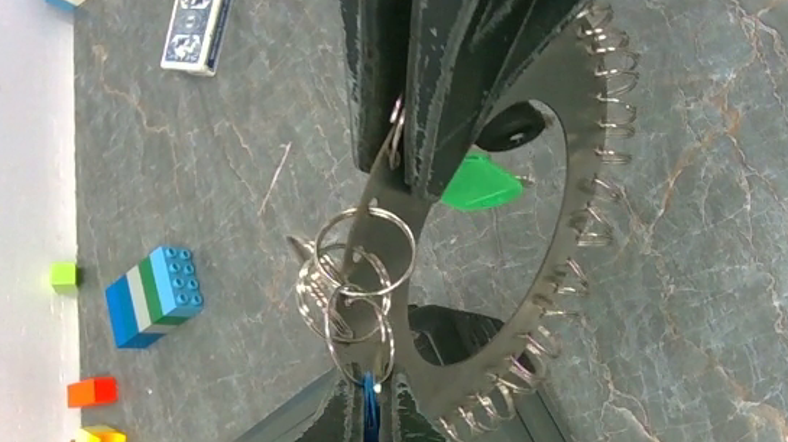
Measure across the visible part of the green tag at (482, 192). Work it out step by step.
True size ≈ 1.5 cm
Opposite edges: (471, 210), (498, 167)
Size in pixels = √((498 − 471)² + (210 − 167)²) = 51 px
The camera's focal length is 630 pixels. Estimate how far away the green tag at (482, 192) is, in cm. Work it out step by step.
Distance = focal length × true size / size in pixels = 630 × 1.5 / 51 = 18.5 cm
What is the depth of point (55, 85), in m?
0.758
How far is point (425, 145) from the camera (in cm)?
13.0
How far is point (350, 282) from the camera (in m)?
0.138
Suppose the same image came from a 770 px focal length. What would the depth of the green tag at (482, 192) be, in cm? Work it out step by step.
Distance = focal length × true size / size in pixels = 770 × 1.5 / 51 = 22.6 cm
